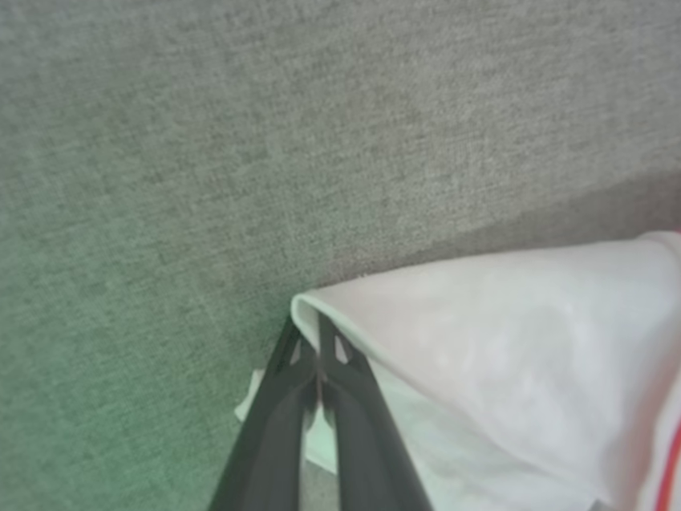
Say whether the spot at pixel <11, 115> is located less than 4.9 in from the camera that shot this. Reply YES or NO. YES.
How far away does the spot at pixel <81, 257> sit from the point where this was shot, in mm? ~71 mm.
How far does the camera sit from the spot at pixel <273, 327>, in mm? ~85 mm.
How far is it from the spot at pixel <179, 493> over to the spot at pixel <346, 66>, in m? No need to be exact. ~0.10 m.
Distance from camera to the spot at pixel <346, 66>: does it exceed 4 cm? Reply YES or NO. YES.
